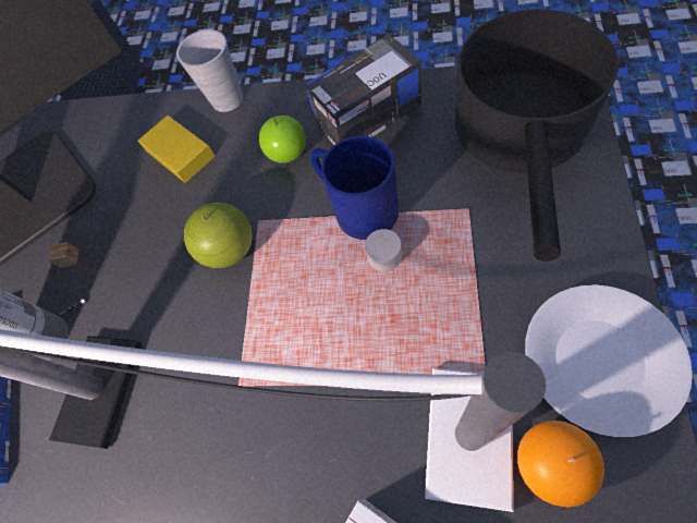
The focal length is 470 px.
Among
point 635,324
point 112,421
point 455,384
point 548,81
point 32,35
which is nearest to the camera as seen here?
point 455,384

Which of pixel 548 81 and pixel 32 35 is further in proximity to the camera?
pixel 548 81

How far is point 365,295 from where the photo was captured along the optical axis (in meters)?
0.534

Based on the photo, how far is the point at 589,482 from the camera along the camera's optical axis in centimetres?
37.7

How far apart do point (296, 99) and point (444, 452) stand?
0.506 m

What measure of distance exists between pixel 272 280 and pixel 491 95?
1.241 ft

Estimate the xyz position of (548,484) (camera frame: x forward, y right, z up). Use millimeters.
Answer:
(383, 162, -181)

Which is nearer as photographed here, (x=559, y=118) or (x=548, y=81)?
(x=559, y=118)

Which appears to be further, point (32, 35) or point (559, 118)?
point (32, 35)

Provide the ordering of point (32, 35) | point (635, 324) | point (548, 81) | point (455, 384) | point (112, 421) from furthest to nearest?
1. point (548, 81)
2. point (32, 35)
3. point (112, 421)
4. point (635, 324)
5. point (455, 384)

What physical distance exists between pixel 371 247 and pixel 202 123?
1.129 feet

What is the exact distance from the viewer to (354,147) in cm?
52.6

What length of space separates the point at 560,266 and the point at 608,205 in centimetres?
9.8

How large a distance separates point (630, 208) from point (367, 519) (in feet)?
1.420

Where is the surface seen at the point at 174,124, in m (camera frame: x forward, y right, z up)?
(0.663, -0.244, 0.192)

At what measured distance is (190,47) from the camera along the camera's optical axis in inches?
25.28

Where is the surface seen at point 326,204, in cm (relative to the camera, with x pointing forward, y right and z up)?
(59.8, -2.8, 7.2)

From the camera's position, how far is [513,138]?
1.723 ft

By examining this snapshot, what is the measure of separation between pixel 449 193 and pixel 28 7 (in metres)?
0.526

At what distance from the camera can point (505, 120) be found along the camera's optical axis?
50.5 cm

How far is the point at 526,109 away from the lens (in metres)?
0.611

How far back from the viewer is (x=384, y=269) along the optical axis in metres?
0.540

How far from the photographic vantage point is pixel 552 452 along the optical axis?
387mm
